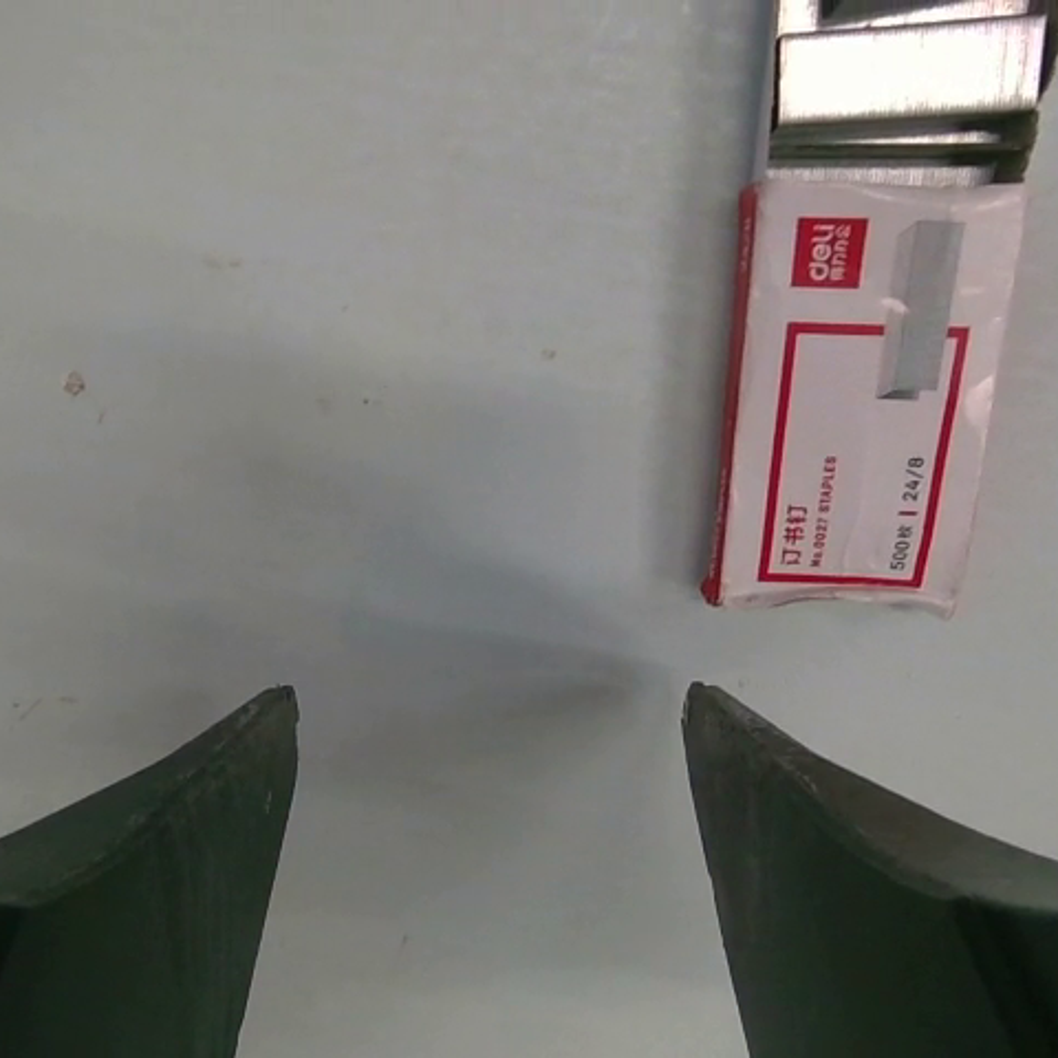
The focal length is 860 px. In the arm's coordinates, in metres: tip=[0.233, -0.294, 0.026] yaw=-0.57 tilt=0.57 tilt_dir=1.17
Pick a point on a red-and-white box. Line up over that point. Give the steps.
Red-and-white box: at (871, 287)
Going straight down, the gripper lands at: (496, 608)
Offset right in the picture ≈ 0.058 m
Offset up in the picture ≈ 0.058 m
Picture right, in the arm's axes = (cos(yaw), sin(yaw)) = (cos(-0.57), sin(-0.57)) = (0.842, -0.540)
Picture up, in the arm's axes = (-sin(yaw), cos(yaw)) = (0.540, 0.842)
Move = offset right × picture right + offset up × picture up = 0.058 × (0.842, -0.540) + 0.058 × (0.540, 0.842) = (0.080, 0.018) m
Target = tip + move = (0.233, -0.294) + (0.080, 0.018) = (0.313, -0.276) m
Length of the move = √(0.080² + 0.018²) = 0.082 m
Already lined up (within 0.02 m)? 0.082 ≥ 0.02, so no
